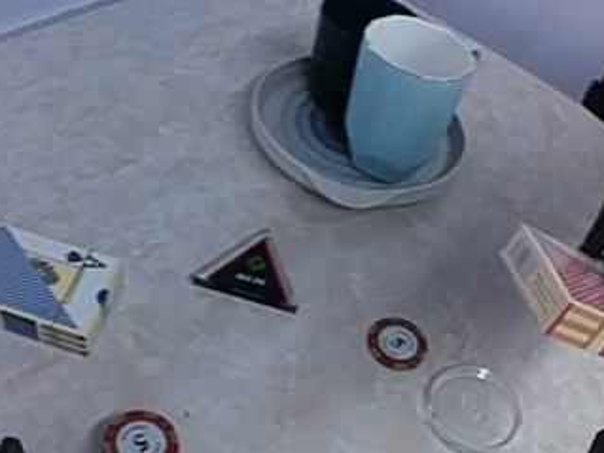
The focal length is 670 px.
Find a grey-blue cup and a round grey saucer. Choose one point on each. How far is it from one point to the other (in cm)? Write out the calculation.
Grey-blue cup: at (415, 67), depth ≈ 49.1 cm
Round grey saucer: at (298, 137), depth ≈ 54.9 cm
Offset in the image plane ≈ 10.1 cm
Depth offset = 54.9 - 49.1 = 5.8 cm
Total distance = √(offset in the image plane² + depth offset²) = √(10.1² + 5.8²) = 11.6 cm
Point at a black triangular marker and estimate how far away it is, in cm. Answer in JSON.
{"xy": [247, 273], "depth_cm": 44.2}
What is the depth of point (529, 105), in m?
0.677
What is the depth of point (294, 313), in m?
0.427
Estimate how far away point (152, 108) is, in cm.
56.2
